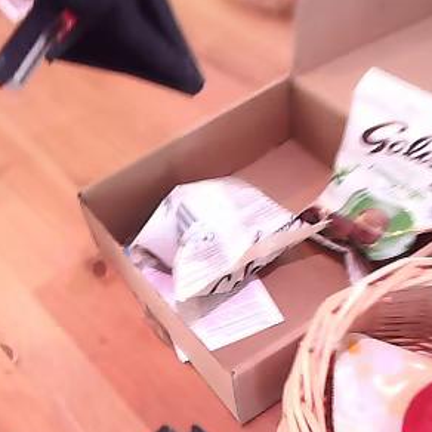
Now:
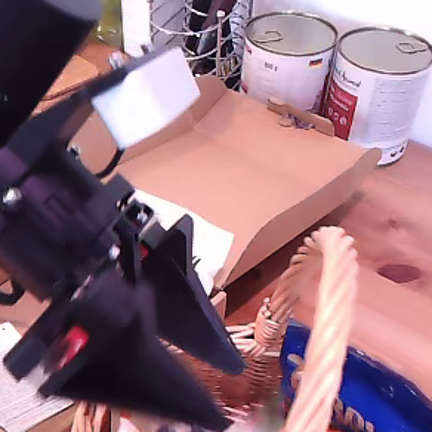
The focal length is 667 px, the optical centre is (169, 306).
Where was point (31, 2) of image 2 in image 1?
moved
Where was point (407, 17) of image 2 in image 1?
out of view
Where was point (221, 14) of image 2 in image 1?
out of view
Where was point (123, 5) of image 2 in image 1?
out of view
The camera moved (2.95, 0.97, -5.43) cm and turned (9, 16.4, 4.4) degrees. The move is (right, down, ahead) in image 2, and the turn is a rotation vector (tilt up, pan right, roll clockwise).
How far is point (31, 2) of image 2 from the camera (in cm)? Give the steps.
In image 1: it moved, so can't triangulate
Depth by eye ≈ 22.9 cm
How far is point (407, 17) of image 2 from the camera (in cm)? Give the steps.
In image 1: out of view, so can't triangulate
Depth by eye ≈ 73.6 cm
